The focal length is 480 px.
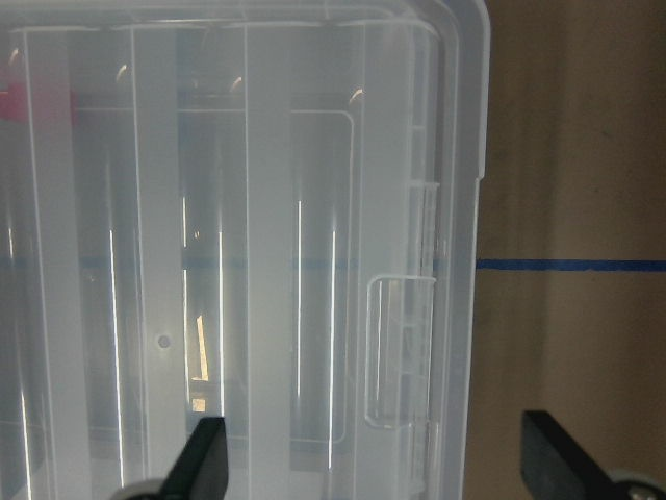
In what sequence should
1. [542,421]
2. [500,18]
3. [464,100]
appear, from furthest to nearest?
[500,18] > [464,100] > [542,421]

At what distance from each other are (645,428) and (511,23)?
383 mm

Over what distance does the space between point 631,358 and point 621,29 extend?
0.286 m

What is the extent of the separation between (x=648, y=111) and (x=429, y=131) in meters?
0.265

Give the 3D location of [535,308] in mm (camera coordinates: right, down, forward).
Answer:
(177, 56, 433)

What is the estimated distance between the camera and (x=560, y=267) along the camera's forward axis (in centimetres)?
42.7

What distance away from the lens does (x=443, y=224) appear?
0.261m

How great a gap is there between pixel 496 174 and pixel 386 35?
20.2cm

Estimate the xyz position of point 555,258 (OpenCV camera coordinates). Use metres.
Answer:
(0.191, 0.011, 0.426)

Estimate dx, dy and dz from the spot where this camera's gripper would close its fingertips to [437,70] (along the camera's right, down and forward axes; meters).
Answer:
(0.041, -0.152, 0.091)

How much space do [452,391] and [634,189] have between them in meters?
0.275

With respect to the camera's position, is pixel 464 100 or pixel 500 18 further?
pixel 500 18

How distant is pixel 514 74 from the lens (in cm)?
40.8

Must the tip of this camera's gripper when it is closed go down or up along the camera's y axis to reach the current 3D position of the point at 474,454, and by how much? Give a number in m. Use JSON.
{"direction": "down", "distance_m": 0.137}

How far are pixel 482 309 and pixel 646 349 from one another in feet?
0.498

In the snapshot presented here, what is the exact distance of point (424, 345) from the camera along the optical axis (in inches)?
10.73

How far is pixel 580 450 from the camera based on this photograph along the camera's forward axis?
121 millimetres

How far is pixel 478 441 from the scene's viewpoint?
45.3 centimetres

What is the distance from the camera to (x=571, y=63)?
1.324ft

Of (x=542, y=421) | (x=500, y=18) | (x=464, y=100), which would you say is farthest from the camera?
(x=500, y=18)

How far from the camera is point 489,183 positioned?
422 mm

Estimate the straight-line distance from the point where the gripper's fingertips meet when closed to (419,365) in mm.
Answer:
123

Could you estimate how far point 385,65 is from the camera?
0.879ft

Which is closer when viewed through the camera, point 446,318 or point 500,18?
point 446,318

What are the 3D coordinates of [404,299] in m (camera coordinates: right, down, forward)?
(0.038, 0.030, 0.278)

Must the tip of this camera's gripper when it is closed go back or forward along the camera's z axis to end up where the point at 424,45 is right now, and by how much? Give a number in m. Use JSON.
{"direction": "forward", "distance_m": 0.091}

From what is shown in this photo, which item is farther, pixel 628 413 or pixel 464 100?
pixel 628 413
